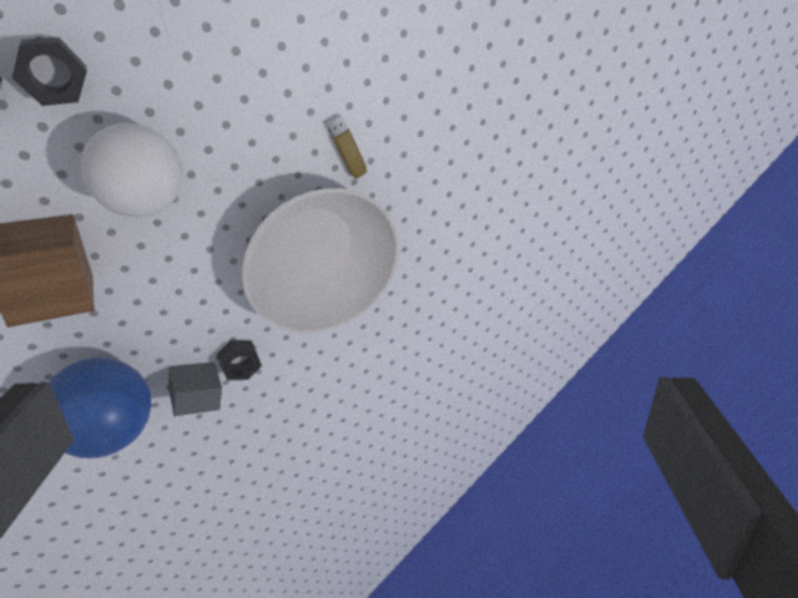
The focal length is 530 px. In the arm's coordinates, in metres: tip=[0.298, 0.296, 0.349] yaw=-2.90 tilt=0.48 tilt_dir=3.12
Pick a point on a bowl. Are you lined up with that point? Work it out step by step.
Bowl: at (321, 261)
Going straight down, the gripper lands at: (153, 52)
Error right in the image ≈ 0.088 m
Error up in the image ≈ -0.175 m
Image right, in the arm's axes = (cos(yaw), sin(yaw)) = (cos(-2.90), sin(-2.90)) = (-0.971, -0.239)
Image up, in the arm's axes = (-sin(yaw), cos(yaw)) = (0.239, -0.971)
Move = error right × image right + error up × image up = 0.088 × (-0.971, -0.239) + (-0.175) × (0.239, -0.971) = (-0.127, 0.149) m
Target = tip + move = (0.298, 0.296) + (-0.127, 0.149) = (0.171, 0.445) m
Length of the move = √((-0.127)² + 0.149²) = 0.196 m
Lined up (within 0.02 m)? 0.196 ≥ 0.02, so no
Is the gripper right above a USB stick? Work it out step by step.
USB stick: at (347, 147)
Going straight down, the gripper lands at: (153, 52)
Error right in the image ≈ 0.118 m
Error up in the image ≈ -0.078 m
Image right, in the arm's axes = (cos(yaw), sin(yaw)) = (cos(-2.90), sin(-2.90)) = (-0.971, -0.239)
Image up, in the arm's axes = (-sin(yaw), cos(yaw)) = (0.239, -0.971)
Move = error right × image right + error up × image up = 0.118 × (-0.971, -0.239) + (-0.078) × (0.239, -0.971) = (-0.133, 0.048) m
Target = tip + move = (0.298, 0.296) + (-0.133, 0.048) = (0.165, 0.344) m
Length of the move = √((-0.133)² + 0.048²) = 0.141 m
Lined up (within 0.02 m)? 0.141 ≥ 0.02, so no
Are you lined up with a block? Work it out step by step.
Block: at (44, 270)
Going straight down, the gripper lands at: (153, 52)
Error right in the image ≈ -0.095 m
Error up in the image ≈ -0.103 m
Image right, in the arm's axes = (cos(yaw), sin(yaw)) = (cos(-2.90), sin(-2.90)) = (-0.971, -0.239)
Image up, in the arm's axes = (-sin(yaw), cos(yaw)) = (0.239, -0.971)
Move = error right × image right + error up × image up = -0.095 × (-0.971, -0.239) + (-0.103) × (0.239, -0.971) = (0.068, 0.123) m
Target = tip + move = (0.298, 0.296) + (0.068, 0.123) = (0.366, 0.419) m
Length of the move = √(0.068² + 0.123²) = 0.141 m
Lined up (within 0.02 m)? 0.141 ≥ 0.02, so no
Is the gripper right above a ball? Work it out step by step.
Ball: at (131, 170)
Going straight down, the gripper lands at: (153, 52)
Error right in the image ≈ -0.032 m
Error up in the image ≈ -0.050 m
Image right, in the arm's axes = (cos(yaw), sin(yaw)) = (cos(-2.90), sin(-2.90)) = (-0.971, -0.239)
Image up, in the arm's axes = (-sin(yaw), cos(yaw)) = (0.239, -0.971)
Move = error right × image right + error up × image up = -0.032 × (-0.971, -0.239) + (-0.050) × (0.239, -0.971) = (0.019, 0.056) m
Target = tip + move = (0.298, 0.296) + (0.019, 0.056) = (0.317, 0.352) m
Length of the move = √(0.019² + 0.056²) = 0.059 m
Lined up (within 0.02 m)? 0.059 ≥ 0.02, so no
